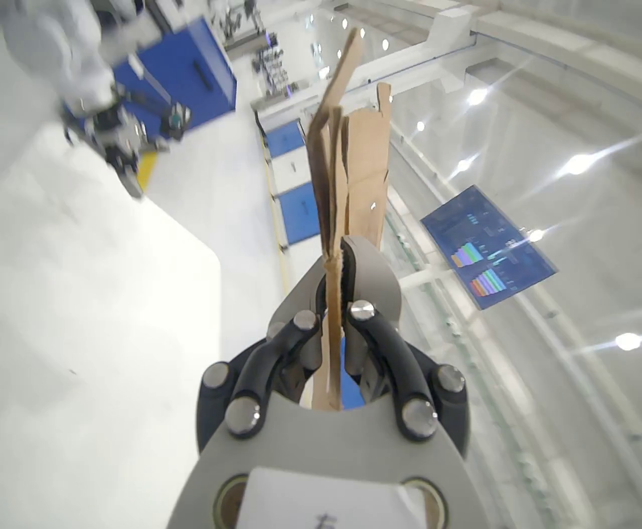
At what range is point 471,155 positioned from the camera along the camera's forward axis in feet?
14.151

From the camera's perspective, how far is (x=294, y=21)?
219.69 inches

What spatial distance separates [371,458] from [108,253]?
2.152ft

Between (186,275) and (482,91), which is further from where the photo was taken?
(482,91)

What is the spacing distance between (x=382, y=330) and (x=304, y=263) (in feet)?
13.639

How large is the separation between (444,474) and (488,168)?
5.105m

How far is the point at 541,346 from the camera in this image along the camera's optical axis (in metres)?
3.701

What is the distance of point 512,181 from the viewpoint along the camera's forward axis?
12.511ft

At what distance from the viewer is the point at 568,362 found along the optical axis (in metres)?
3.328

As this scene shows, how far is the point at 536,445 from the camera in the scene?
3546 millimetres

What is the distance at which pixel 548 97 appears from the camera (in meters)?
3.519

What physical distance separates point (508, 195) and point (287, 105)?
4906mm

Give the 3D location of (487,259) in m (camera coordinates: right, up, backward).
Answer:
(2.189, -0.107, -3.342)

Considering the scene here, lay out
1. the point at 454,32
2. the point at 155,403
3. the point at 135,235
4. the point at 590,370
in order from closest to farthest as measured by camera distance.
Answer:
1. the point at 155,403
2. the point at 135,235
3. the point at 590,370
4. the point at 454,32

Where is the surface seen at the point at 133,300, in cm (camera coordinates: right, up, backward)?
(-43.7, -10.9, -51.0)

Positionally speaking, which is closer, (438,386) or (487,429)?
(438,386)

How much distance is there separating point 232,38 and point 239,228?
408.1 centimetres

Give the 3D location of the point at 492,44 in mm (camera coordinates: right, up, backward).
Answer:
(2880, 3698, -4094)

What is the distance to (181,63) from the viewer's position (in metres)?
1.038

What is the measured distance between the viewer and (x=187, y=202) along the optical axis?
220.8cm

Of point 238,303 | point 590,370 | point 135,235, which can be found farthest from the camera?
point 590,370

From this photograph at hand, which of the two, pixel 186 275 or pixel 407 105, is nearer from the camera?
pixel 186 275

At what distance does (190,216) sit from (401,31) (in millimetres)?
6135
